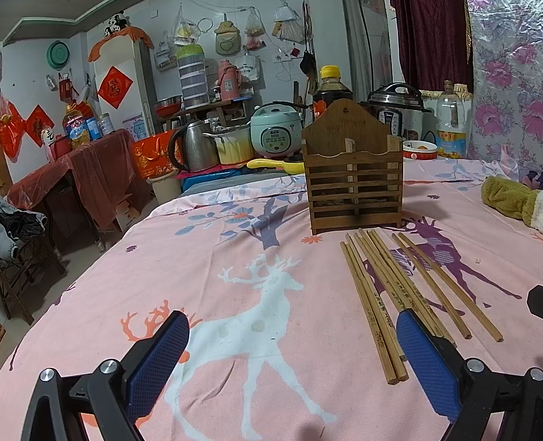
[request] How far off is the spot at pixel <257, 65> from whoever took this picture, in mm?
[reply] 2098 millimeters
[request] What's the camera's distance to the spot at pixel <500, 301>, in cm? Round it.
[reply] 17 centimeters
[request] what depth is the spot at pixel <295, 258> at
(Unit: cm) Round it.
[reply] 32 centimeters
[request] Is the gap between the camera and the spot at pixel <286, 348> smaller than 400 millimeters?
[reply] Yep
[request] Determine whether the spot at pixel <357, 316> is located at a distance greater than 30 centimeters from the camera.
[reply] Nope
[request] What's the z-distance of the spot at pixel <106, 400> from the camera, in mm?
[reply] 48 millimeters
